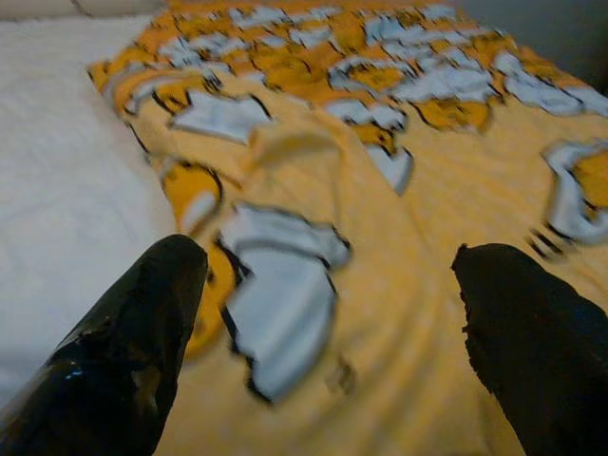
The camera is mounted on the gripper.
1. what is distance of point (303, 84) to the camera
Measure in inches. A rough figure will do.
~25 inches.
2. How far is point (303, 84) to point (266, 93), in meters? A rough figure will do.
~0.16 meters.
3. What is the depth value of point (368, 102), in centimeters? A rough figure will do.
~59 centimeters.
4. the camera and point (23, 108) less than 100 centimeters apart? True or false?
True.
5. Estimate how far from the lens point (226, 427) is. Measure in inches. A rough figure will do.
~10 inches.
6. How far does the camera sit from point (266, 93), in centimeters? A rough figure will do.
~51 centimeters.
